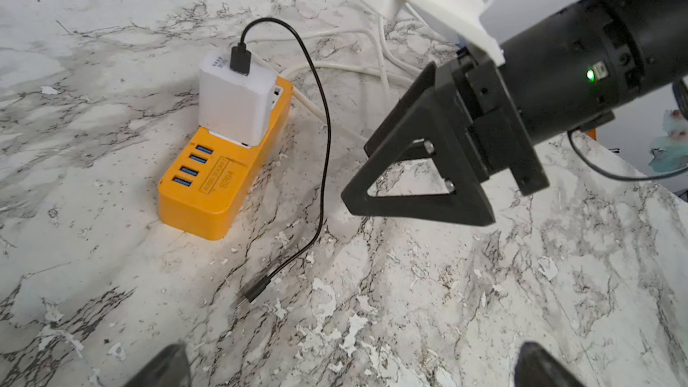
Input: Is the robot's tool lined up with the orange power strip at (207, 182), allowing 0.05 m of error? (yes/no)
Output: No
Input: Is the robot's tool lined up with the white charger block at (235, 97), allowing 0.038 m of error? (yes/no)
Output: No
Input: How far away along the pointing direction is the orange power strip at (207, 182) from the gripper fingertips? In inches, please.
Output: Around 6.0 in
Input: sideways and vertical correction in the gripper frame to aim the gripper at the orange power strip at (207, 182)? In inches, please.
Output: 3.8 in left, 1.7 in down
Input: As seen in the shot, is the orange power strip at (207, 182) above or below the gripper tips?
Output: Above
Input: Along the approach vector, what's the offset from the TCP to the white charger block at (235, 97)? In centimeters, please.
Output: Around 18.4 cm
